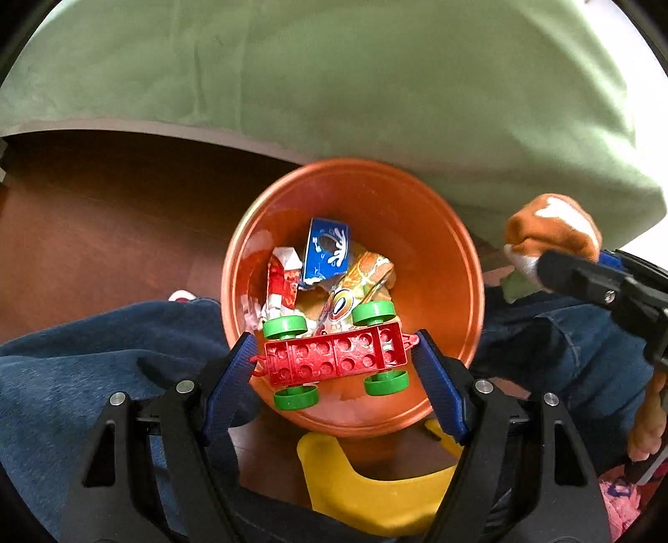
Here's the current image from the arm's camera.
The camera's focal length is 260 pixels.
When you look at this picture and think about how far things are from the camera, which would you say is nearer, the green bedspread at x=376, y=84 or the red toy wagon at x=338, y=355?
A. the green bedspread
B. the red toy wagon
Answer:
B
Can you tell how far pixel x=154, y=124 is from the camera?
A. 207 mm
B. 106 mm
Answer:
A
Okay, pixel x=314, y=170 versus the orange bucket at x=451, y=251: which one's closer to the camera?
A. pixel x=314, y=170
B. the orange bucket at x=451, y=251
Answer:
A
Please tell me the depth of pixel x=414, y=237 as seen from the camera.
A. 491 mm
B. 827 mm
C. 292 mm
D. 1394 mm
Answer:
C
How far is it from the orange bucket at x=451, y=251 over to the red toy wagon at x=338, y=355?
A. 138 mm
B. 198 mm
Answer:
B
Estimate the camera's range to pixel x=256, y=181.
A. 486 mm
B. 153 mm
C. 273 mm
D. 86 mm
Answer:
A
